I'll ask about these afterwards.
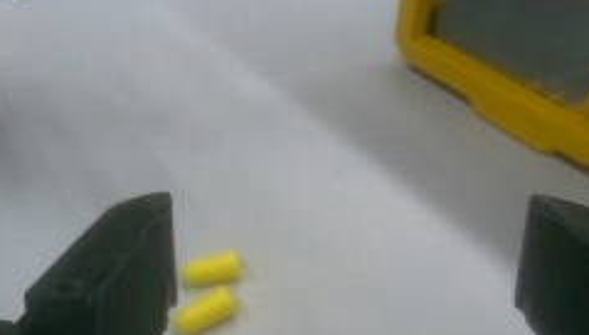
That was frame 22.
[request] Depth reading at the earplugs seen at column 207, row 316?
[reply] Approx. 8.1 in
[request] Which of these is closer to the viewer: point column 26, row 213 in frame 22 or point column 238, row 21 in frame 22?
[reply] Point column 26, row 213 in frame 22
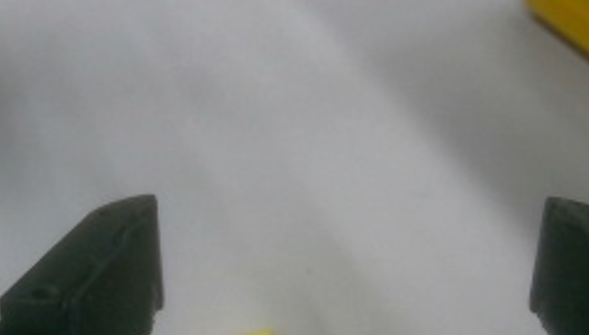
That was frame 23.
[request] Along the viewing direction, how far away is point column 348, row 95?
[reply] Approx. 9.6 in
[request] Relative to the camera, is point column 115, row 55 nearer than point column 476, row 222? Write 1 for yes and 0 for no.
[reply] 0
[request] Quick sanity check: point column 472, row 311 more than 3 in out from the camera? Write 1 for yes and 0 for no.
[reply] 1
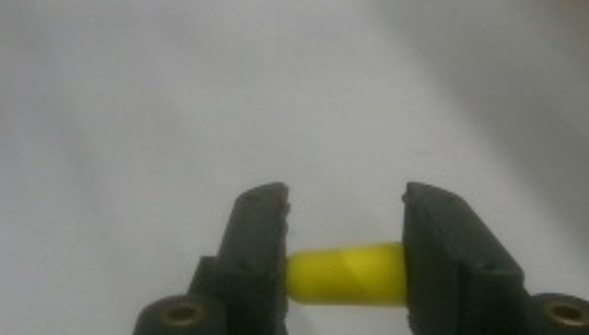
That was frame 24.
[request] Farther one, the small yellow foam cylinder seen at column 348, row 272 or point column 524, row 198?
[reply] Point column 524, row 198
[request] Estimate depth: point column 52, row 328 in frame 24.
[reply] Approx. 6.0 in
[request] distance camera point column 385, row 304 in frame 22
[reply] Approx. 8.8 in
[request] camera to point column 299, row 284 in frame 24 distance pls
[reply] Approx. 3.2 in
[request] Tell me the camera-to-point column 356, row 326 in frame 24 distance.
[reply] Approx. 6.0 in
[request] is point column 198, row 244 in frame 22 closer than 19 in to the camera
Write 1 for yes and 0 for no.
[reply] 1
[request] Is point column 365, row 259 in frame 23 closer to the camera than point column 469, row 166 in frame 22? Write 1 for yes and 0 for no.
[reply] 1
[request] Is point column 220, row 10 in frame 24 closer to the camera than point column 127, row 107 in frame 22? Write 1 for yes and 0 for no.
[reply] 1
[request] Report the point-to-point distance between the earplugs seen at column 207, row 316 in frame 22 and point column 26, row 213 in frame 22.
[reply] Approx. 4.6 in
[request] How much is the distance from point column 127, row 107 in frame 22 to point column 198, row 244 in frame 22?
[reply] Approx. 4.9 in
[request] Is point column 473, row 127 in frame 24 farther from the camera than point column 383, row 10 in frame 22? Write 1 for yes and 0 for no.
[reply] 0
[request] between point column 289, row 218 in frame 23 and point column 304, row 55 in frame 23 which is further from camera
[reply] Point column 304, row 55 in frame 23
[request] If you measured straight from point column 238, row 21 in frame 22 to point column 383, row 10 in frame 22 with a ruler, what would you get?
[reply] Approx. 4.7 in
